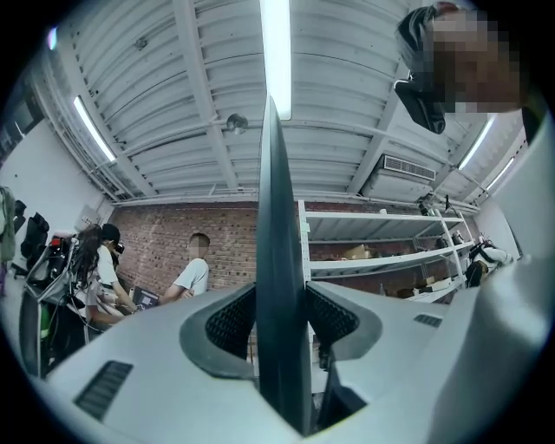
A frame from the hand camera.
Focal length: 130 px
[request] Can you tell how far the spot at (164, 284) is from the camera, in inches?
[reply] Approx. 52.1in.
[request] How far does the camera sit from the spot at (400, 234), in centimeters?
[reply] Approx. 144.4cm.
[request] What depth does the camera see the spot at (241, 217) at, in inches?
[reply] Approx. 73.1in.
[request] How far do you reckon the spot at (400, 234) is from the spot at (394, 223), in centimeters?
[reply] Approx. 55.5cm.
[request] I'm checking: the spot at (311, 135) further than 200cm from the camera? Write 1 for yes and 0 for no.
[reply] 0
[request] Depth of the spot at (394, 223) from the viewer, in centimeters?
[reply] Approx. 115.9cm.
